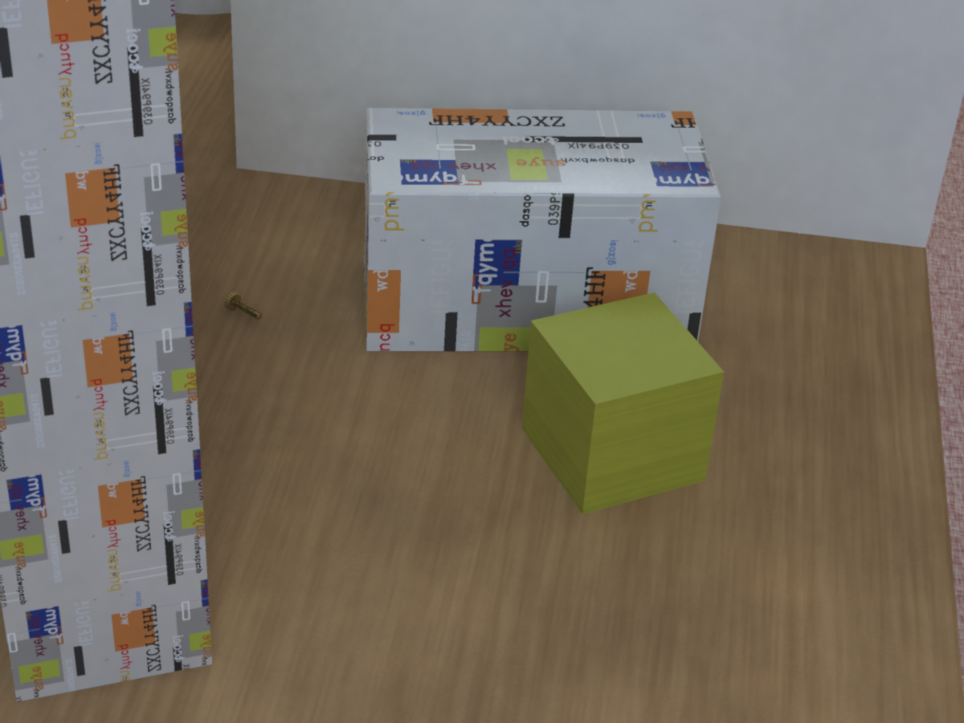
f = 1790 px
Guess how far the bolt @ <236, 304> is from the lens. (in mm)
699
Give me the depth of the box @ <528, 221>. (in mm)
654
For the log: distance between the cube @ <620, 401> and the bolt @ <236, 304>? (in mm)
180
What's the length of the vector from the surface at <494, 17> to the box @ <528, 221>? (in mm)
114
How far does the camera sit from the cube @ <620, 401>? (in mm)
595
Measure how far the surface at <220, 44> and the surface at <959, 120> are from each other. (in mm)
1987
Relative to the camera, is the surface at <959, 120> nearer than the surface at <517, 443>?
No
